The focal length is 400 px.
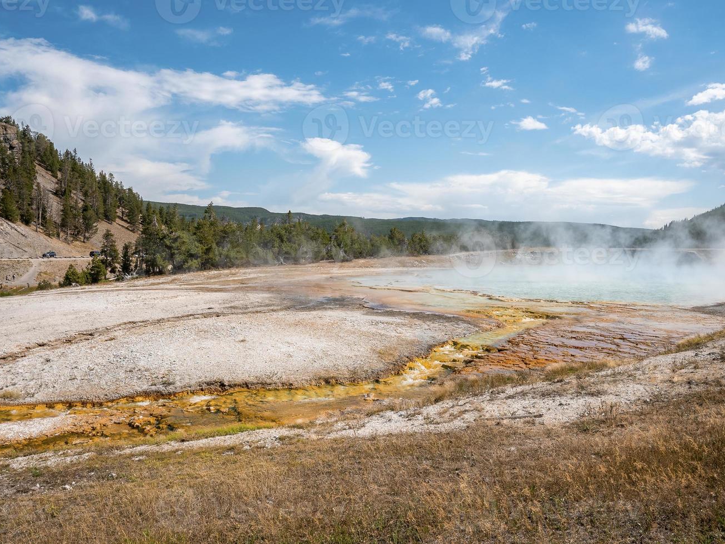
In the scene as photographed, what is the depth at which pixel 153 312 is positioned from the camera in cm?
3522

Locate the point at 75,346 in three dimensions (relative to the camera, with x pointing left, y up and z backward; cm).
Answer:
(1774, -462, -2463)

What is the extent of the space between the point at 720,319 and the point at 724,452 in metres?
38.0

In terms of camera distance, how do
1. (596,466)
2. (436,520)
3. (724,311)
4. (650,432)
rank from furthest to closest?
(724,311) > (650,432) > (596,466) > (436,520)

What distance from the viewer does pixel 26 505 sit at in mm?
8720

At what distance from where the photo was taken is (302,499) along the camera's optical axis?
25.8 feet

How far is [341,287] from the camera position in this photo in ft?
202

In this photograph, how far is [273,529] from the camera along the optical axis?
6.63 m

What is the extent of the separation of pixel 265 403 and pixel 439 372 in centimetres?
992

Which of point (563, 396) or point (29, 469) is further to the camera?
point (563, 396)

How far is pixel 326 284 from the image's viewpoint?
65.9m

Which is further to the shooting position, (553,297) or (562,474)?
(553,297)

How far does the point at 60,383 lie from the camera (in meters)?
19.7

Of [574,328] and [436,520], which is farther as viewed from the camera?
[574,328]

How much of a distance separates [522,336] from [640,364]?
13173 mm

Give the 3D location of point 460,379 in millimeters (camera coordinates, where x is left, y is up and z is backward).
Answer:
(-5166, -5674, -20887)

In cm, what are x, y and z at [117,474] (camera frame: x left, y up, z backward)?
(644, -535, -1048)

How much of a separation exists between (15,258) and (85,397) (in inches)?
3267

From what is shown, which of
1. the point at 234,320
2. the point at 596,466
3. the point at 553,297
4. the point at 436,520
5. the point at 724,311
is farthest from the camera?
the point at 553,297

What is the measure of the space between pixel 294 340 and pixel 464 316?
18141 mm

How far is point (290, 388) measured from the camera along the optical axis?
20.4 metres

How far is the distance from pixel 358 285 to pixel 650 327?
41953mm

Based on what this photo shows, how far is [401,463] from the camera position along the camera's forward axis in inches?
372
